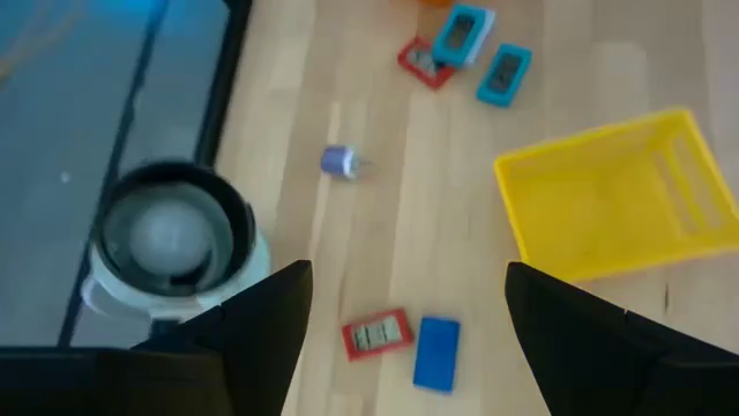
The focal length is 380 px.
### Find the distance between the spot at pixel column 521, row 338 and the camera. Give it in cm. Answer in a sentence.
Seen from the camera, the spot at pixel column 521, row 338 lies at a depth of 9.6 cm.

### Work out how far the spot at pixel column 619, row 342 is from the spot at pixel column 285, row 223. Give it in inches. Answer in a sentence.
distance from the spot at pixel column 619, row 342 to the spot at pixel column 285, row 223 is roughly 15.2 in

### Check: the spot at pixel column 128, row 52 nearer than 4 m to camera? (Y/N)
Y.

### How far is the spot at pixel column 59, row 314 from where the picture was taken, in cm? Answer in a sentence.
Measured from the camera, the spot at pixel column 59, row 314 is 153.1 cm away.

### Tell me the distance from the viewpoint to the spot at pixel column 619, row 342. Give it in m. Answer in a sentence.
The z-distance from the camera to the spot at pixel column 619, row 342 is 0.063 m.

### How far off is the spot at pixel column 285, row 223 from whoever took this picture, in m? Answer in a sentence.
Looking through the camera, the spot at pixel column 285, row 223 is about 0.423 m away.

